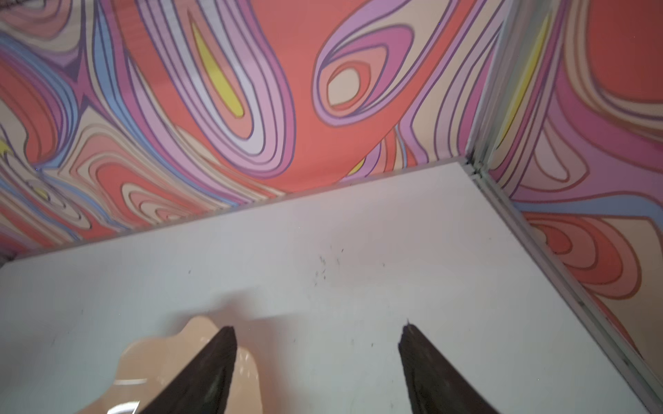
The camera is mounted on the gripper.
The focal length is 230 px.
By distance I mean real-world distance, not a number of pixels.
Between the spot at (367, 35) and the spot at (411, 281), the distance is 35 centimetres.
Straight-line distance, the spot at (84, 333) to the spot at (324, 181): 52 centimetres.
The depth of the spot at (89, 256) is 53 centimetres.
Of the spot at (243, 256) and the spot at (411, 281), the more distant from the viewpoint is the spot at (243, 256).
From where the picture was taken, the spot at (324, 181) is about 53 centimetres away.
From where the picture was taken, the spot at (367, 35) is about 34 centimetres away.
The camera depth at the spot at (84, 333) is 41 centimetres.
